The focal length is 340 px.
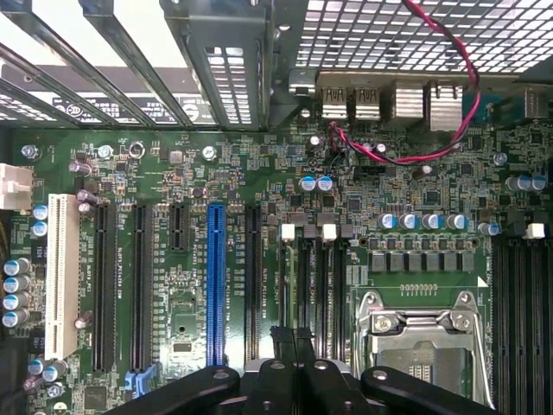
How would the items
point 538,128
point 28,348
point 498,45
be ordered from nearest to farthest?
point 498,45 < point 28,348 < point 538,128

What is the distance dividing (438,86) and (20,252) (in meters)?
0.242

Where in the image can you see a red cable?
[473,78]

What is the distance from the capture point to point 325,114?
18.2cm

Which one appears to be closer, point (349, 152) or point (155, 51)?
point (155, 51)

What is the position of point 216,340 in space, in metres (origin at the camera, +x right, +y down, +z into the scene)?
(-0.033, 0.071, 0.186)

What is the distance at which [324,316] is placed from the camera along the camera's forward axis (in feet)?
0.634

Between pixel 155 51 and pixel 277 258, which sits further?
pixel 277 258

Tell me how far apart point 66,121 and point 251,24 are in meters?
0.141

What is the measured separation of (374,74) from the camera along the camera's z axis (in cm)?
16.4

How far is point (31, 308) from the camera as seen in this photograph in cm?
18.7

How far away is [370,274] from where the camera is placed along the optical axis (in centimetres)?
19.6

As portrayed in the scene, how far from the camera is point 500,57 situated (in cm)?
14.8

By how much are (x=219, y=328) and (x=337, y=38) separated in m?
0.153

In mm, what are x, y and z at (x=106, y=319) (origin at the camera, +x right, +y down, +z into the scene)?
(-94, 60, 188)

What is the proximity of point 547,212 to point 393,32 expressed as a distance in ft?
0.503

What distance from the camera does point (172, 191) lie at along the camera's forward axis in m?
0.194

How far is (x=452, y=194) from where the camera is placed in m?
0.200
